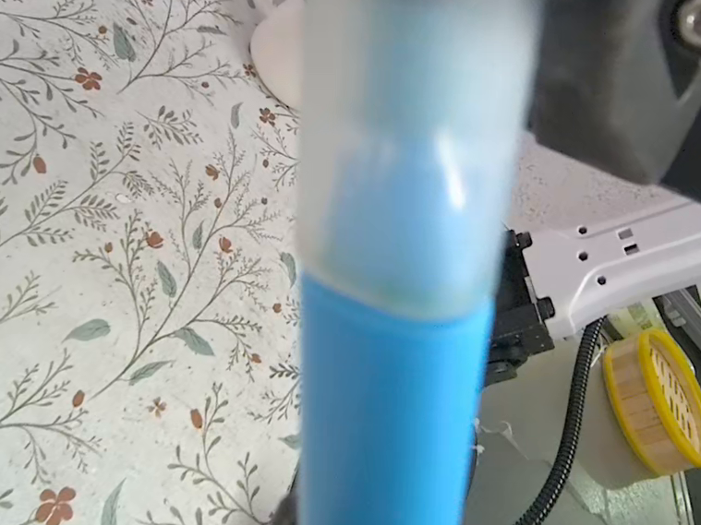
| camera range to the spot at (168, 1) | 19.3 inches. |
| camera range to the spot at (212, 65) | 19.6 inches. |
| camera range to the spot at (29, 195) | 14.0 inches. |
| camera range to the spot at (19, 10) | 15.4 inches. |
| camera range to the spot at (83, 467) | 12.8 inches. |
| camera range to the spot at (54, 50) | 15.8 inches. |
